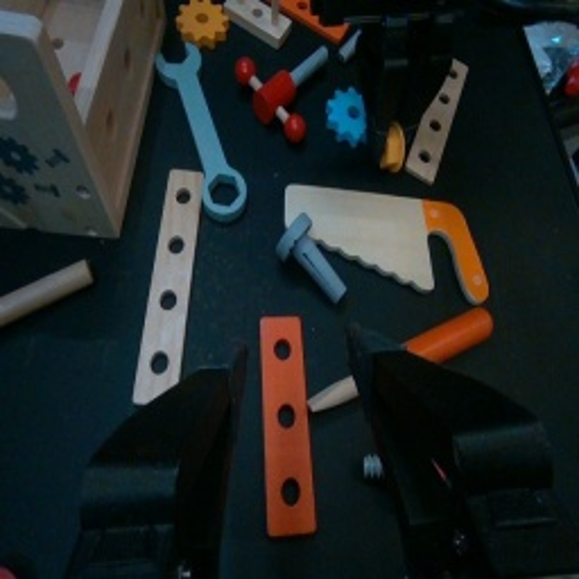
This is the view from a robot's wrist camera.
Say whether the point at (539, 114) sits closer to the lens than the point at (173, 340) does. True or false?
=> False.
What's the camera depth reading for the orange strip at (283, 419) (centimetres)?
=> It's roughly 24.7 cm from the lens.
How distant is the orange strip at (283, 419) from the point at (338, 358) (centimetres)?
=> Roughly 5.3 cm.
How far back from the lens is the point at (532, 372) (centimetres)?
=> The camera is 28.1 cm from the point at (532, 372).
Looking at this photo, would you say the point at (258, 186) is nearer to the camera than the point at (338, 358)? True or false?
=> False.
